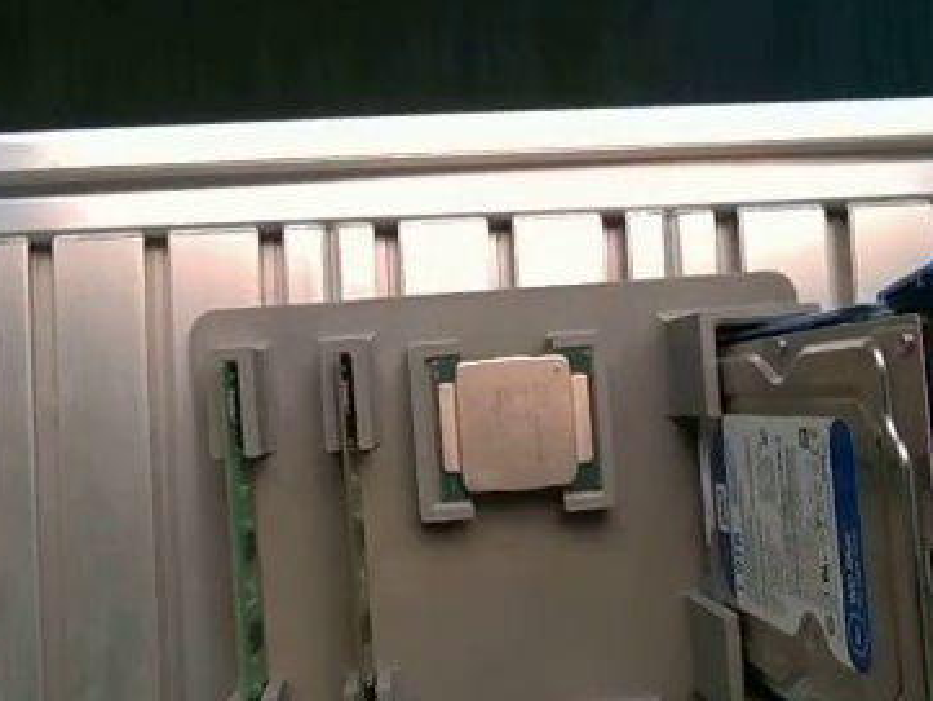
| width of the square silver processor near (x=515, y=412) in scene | 0.039 meters |
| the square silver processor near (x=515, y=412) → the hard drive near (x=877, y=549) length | 0.132 meters |
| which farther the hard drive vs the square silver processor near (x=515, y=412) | the square silver processor |
